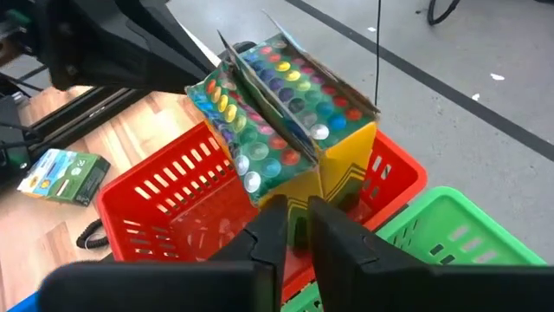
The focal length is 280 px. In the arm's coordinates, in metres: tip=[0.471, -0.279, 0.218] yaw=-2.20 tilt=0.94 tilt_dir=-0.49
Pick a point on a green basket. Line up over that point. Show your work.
Green basket: pixel (443, 230)
Going straight down, the gripper lands at: (301, 205)
Error right in the image ≈ 0.068 m
Error up in the image ≈ 0.003 m
Image right, in the arm's axes = (cos(yaw), sin(yaw)) = (cos(-2.20), sin(-2.20)) = (-0.589, -0.808)
Image up, in the arm's axes = (-sin(yaw), cos(yaw)) = (0.808, -0.589)
Move = error right * image right + error up * image up = 0.068 * (-0.589, -0.808) + 0.003 * (0.808, -0.589) = (-0.038, -0.057) m
New position = tip + move = (0.471, -0.279) + (-0.038, -0.057) = (0.433, -0.336) m
Length of the move = sqrt((-0.038)^2 + (-0.057)^2) = 0.069 m
Lined up before the move (within 0.02 m)? 0.069 >= 0.02, so no
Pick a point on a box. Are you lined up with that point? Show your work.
Box: pixel (66, 174)
Going straight down, the gripper lands at: (301, 205)
Error right in the image ≈ -0.349 m
Error up in the image ≈ 0.147 m
Image right, in the arm's axes = (cos(yaw), sin(yaw)) = (cos(-2.20), sin(-2.20)) = (-0.589, -0.808)
Image up, in the arm's axes = (-sin(yaw), cos(yaw)) = (0.808, -0.589)
Move = error right * image right + error up * image up = -0.349 * (-0.589, -0.808) + 0.147 * (0.808, -0.589) = (0.324, 0.195) m
New position = tip + move = (0.471, -0.279) + (0.324, 0.195) = (0.795, -0.084) m
Length of the move = sqrt(0.324^2 + 0.195^2) = 0.378 m
Lined up (within 0.02 m)? 0.378 >= 0.02, so no
